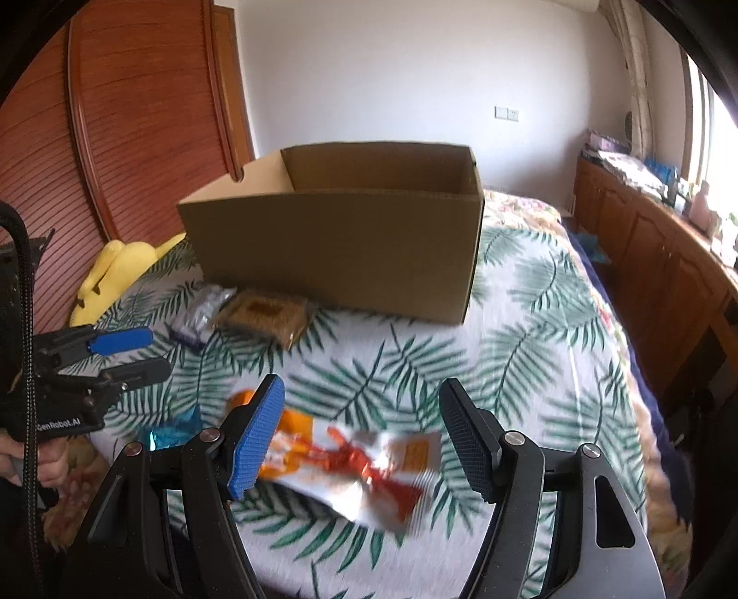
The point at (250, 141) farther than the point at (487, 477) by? That's about 1.825 m.
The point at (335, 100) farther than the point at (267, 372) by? That's about 1.397 m.
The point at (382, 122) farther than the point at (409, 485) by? That's about 1.550 m.
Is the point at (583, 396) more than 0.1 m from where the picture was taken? yes
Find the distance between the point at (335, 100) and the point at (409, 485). Best guess: 2.165 m.
